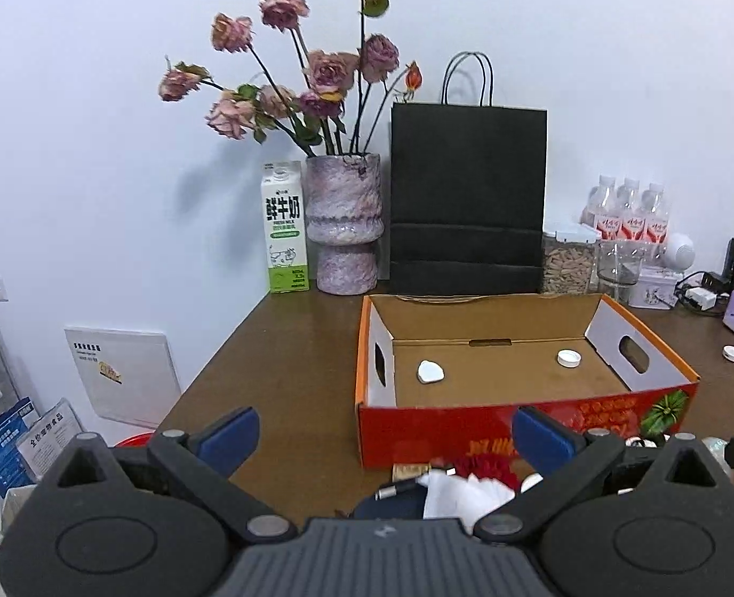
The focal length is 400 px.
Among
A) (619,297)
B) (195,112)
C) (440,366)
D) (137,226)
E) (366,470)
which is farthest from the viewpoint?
(137,226)

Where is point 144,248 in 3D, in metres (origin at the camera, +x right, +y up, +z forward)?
(-0.540, 0.123, 0.852)

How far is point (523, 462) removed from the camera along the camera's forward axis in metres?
0.31

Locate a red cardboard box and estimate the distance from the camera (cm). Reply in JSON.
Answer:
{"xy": [496, 429], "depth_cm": 29.2}

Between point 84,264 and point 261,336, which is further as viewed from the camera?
point 84,264

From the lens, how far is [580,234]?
1.980 feet

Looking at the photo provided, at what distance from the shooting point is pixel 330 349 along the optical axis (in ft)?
1.73

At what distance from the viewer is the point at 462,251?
2.122 ft

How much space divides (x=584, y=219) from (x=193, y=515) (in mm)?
806

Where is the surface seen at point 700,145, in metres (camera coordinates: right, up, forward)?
(0.717, 0.344, 0.589)

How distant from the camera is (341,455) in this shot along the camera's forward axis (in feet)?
1.11

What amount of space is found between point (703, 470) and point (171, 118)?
3.096 ft

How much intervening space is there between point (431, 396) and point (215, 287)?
625 millimetres

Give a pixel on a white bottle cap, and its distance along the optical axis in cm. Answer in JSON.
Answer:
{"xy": [569, 358], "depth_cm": 45.1}

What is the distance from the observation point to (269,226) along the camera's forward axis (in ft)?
2.24

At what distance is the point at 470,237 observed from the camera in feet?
2.09

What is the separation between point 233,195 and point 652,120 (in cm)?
88.7

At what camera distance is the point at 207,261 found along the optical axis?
0.84m

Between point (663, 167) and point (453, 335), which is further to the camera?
point (663, 167)
